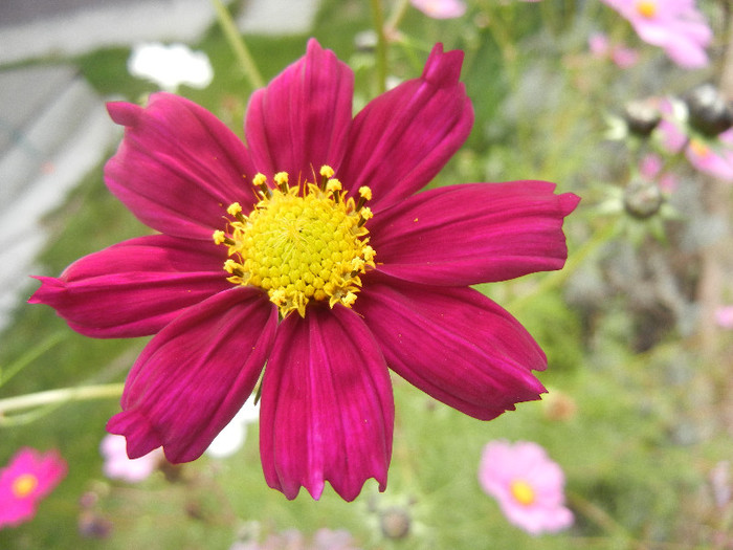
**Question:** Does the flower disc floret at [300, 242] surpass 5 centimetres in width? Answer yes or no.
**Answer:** No.

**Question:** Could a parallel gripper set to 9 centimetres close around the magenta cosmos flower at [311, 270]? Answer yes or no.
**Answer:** Yes.

